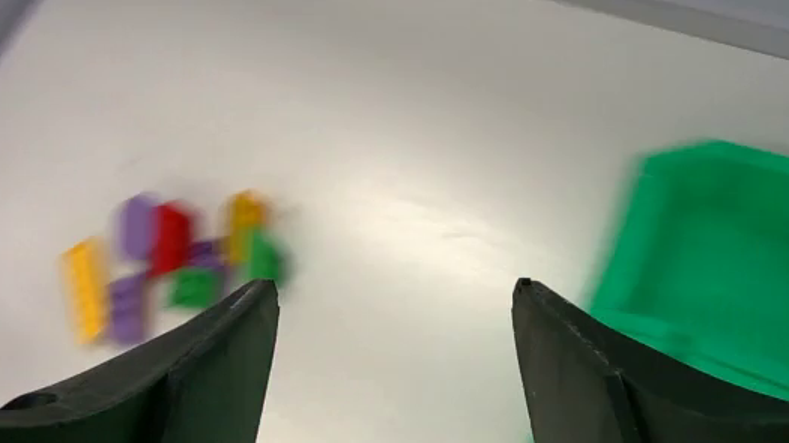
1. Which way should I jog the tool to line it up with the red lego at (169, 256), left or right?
left
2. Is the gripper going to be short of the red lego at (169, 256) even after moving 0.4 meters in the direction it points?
no
